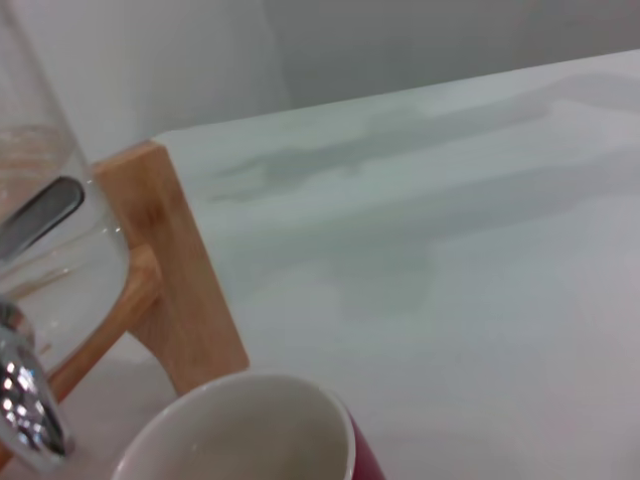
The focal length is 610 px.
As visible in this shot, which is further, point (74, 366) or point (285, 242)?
point (285, 242)

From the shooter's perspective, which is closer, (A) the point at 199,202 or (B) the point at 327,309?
(B) the point at 327,309

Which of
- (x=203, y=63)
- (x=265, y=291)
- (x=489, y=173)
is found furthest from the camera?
(x=203, y=63)

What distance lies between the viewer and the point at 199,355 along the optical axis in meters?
0.321

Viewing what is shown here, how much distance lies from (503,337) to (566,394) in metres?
0.046

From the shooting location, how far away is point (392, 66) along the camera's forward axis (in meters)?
0.920

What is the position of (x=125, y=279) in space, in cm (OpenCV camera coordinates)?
(-7.9, 1.6, 24.9)

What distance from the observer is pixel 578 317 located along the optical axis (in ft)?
1.054

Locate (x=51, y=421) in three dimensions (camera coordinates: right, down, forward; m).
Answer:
(-0.071, 0.048, 0.163)

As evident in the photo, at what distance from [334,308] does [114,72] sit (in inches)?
19.28

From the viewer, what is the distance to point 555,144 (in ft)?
1.561

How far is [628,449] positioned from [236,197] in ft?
1.172

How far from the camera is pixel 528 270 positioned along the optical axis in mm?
362

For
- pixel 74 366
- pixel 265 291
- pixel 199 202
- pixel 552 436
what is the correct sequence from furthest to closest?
pixel 199 202 → pixel 265 291 → pixel 552 436 → pixel 74 366

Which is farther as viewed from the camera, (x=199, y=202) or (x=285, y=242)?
(x=199, y=202)

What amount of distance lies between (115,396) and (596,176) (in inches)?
13.47

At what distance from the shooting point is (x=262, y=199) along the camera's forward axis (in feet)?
1.677

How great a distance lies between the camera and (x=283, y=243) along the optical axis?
448 mm

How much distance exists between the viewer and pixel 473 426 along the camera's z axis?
28.0 centimetres

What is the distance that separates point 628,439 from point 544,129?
0.302m

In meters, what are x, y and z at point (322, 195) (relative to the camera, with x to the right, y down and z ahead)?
(0.002, -0.036, 0.494)

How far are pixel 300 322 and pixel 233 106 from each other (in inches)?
21.43

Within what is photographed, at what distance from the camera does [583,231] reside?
379 millimetres
